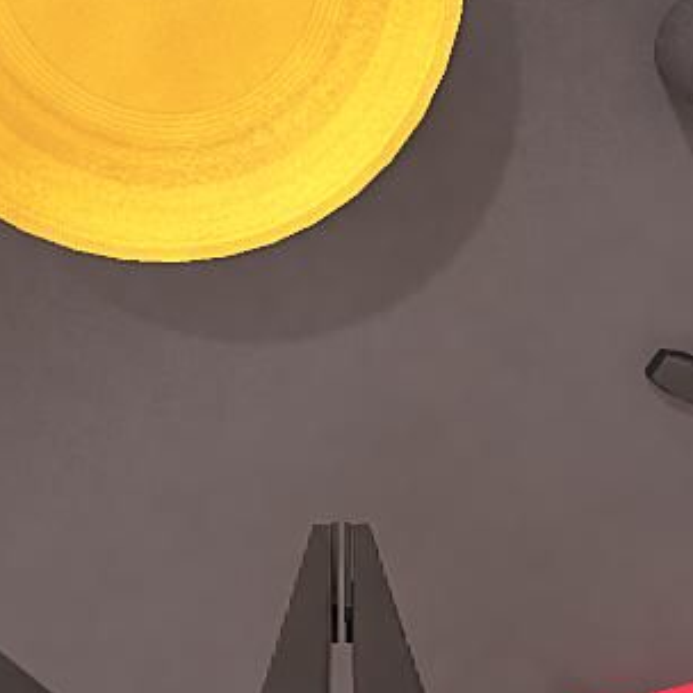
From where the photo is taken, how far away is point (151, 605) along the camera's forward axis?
0.28 m

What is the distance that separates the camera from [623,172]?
21.0cm

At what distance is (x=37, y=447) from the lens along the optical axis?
0.806ft

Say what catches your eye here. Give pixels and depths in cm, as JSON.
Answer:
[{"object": "plug", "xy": [691, 379], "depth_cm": 23.4}]

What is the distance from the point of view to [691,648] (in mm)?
295

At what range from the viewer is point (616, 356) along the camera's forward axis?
237 millimetres

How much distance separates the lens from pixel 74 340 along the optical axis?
9.01 inches

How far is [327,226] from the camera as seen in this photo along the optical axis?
215mm

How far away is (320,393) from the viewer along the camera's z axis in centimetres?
24.0
